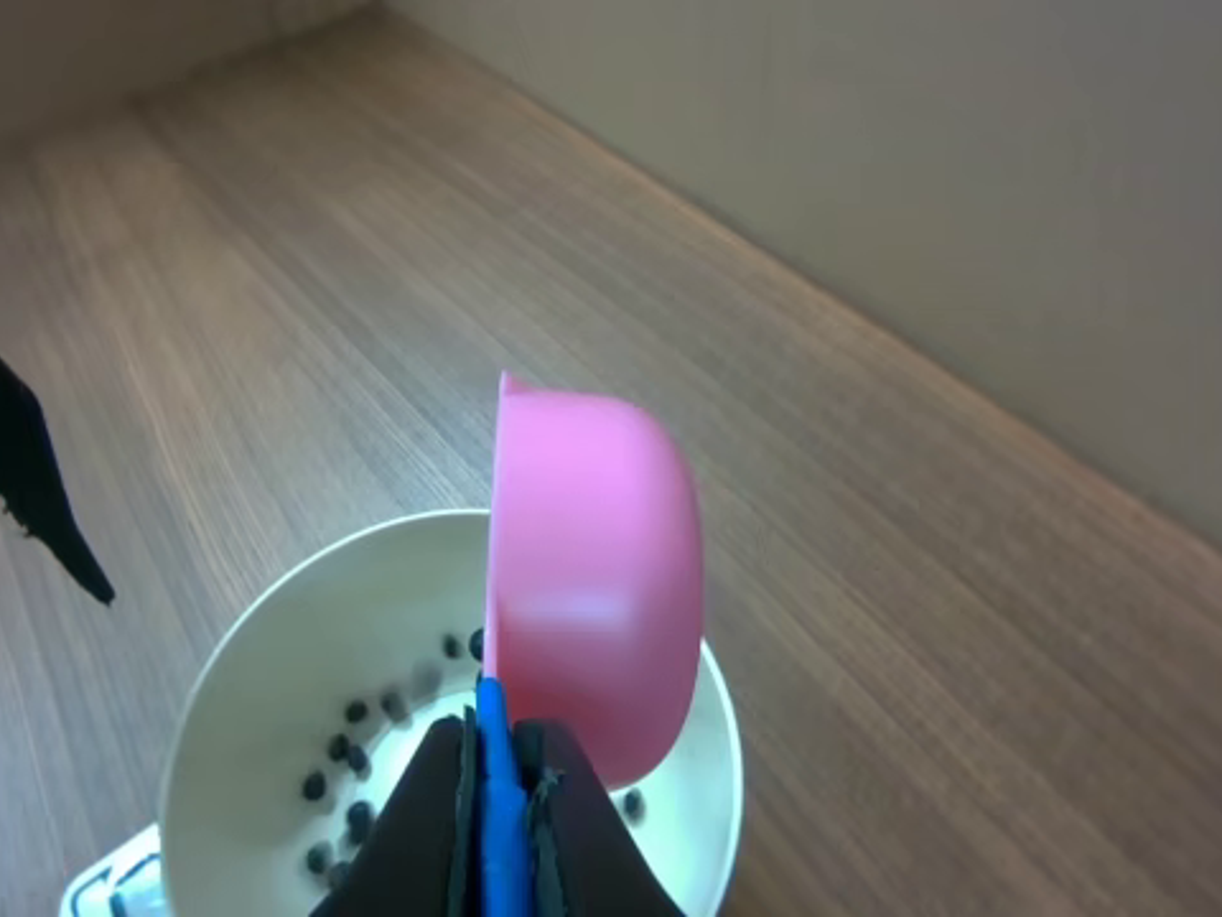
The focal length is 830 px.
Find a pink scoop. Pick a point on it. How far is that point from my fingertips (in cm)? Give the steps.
Where the fingertips would meet: at (501, 760), depth ≈ 9.5 cm
Pink scoop: at (594, 632), depth ≈ 12.6 cm
Ahead = object depth − fingertip depth = 12.6 − 9.5 = 3.1 cm
Right of the fingertips ≈ 1.4 cm
Down from the fingertips ≈ -0.8 cm
Total distance = √(ahead² + right² + down²) = √(3.1² + 1.4² + (-0.8)²) = 3.5 cm
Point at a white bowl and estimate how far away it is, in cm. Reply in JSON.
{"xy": [334, 640], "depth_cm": 30.2}
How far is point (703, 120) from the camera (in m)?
0.508
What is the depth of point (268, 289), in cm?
55.7
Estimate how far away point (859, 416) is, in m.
0.420
